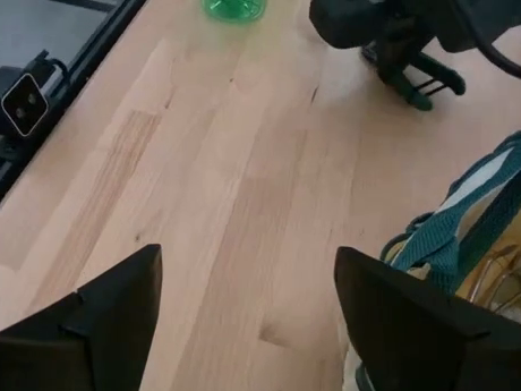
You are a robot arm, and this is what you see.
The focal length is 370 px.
Tell me which way, left or right, the TCP should go for the bag at 472,237. Reply in plain English. Answer: Relative to the gripper, the bag at 472,237 is on the right.
Are the gripper fingertips closer than 190 mm to the bottle? Write 1 for yes and 0 for no. Answer: 0
How far is the bag at 472,237 beyond where the jaws currently end, along the gripper axis? Reply in plain English. Answer: The remaining forward travel before the fingers are even with the bag at 472,237 is 79 mm.
